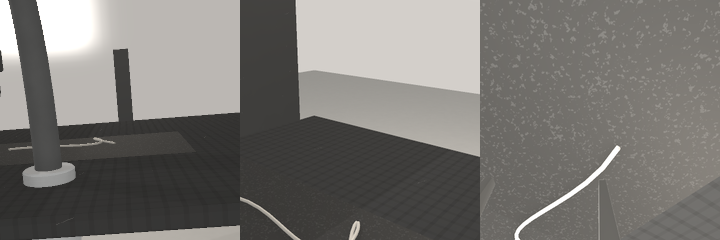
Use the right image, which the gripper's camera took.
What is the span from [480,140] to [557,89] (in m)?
0.110

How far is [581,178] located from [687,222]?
16.3 cm

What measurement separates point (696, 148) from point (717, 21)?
12.1cm

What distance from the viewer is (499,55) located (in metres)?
0.170

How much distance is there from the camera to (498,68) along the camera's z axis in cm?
17.6

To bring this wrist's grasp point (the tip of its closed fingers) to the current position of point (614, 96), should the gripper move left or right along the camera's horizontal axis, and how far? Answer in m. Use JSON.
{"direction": "right", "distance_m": 0.045}

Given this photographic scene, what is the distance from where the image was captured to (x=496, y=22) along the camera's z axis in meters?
0.157

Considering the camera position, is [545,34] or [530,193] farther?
[530,193]

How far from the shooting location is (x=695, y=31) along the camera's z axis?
0.529 ft

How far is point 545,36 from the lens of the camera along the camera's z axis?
16.3 cm

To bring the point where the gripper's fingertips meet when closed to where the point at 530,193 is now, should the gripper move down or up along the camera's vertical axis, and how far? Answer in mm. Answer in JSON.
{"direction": "down", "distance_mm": 59}

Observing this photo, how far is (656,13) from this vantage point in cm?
15.5

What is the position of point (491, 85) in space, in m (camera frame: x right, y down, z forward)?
(-0.100, -0.032, 0.185)

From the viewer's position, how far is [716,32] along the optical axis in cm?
16.2

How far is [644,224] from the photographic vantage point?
0.952 feet

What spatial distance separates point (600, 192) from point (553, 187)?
6.53 inches

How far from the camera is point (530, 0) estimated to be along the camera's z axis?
0.491 feet

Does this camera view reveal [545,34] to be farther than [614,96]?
No

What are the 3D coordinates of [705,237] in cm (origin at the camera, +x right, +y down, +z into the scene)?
(15.1, 16.8, 30.3)

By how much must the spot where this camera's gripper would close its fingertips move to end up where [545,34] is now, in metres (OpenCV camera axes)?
(-0.012, -0.105, 0.045)

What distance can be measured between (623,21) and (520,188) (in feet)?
0.738

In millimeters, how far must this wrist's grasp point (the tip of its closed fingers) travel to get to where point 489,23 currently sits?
132

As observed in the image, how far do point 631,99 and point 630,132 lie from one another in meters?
0.037

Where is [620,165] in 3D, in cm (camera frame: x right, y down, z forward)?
(2.3, 5.2, 23.4)
